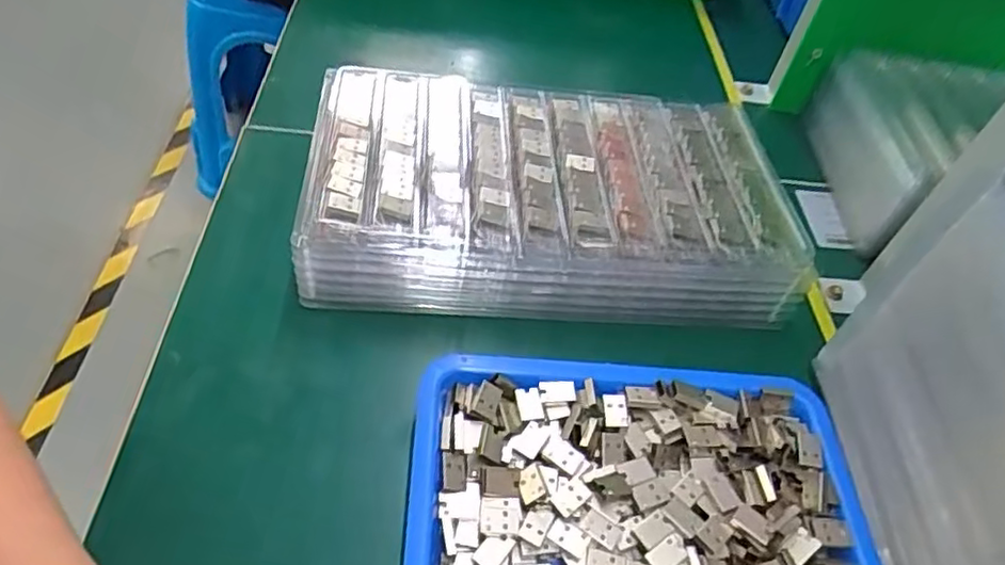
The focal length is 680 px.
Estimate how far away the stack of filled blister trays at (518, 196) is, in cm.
43.2
